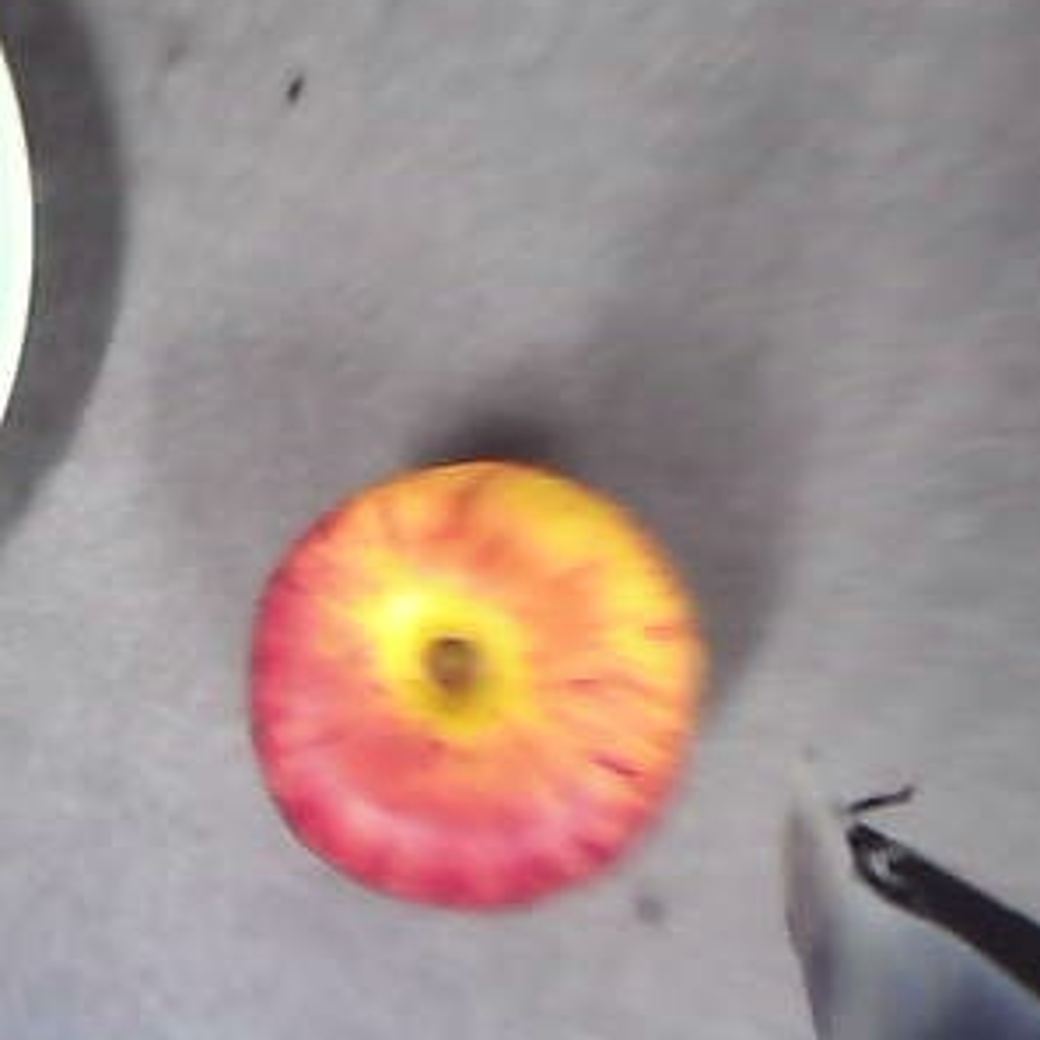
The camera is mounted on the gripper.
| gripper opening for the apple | 67 mm. |
